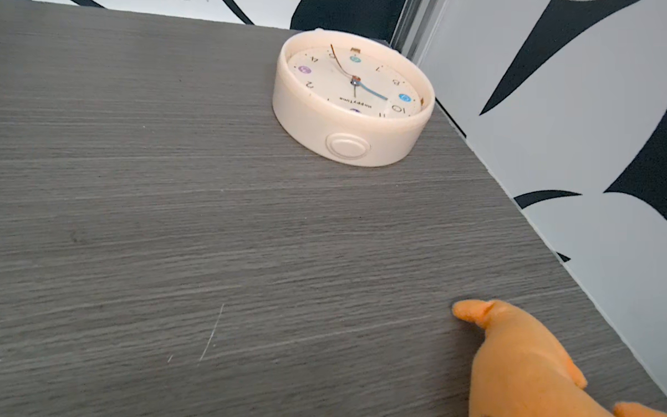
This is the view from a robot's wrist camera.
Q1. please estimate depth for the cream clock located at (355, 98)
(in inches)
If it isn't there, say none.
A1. 10.9

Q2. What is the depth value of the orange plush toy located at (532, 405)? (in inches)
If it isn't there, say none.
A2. 5.3

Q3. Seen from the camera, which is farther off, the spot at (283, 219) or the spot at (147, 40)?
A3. spot at (147, 40)

